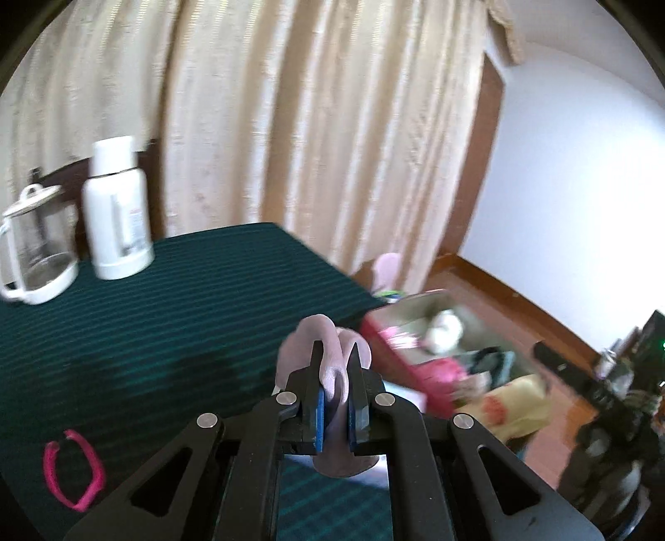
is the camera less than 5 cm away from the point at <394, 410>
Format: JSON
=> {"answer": false}
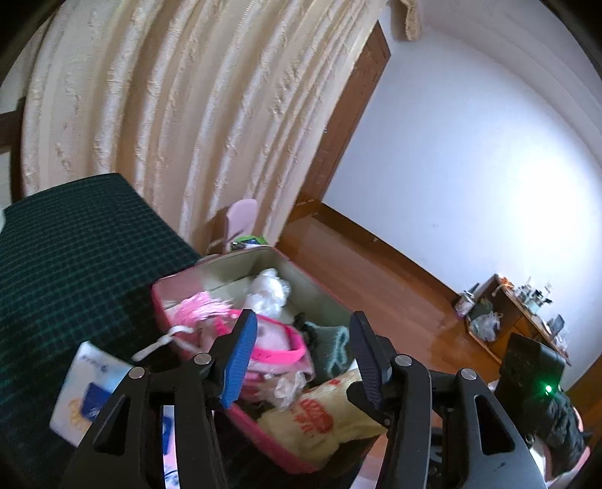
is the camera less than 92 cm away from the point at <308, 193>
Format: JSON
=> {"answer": false}
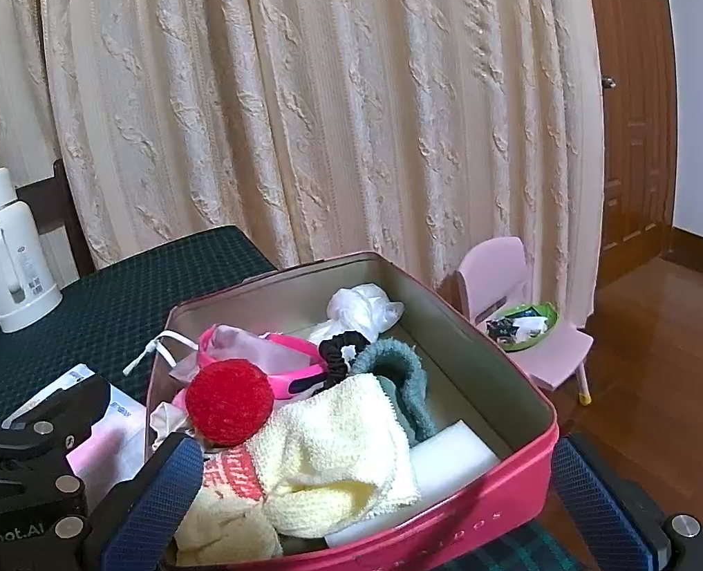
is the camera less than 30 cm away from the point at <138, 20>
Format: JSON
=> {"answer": false}
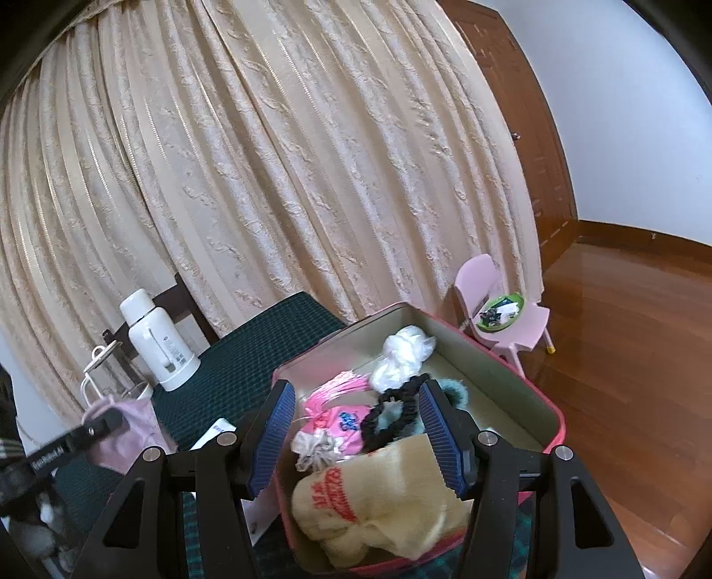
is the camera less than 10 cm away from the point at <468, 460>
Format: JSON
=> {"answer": true}
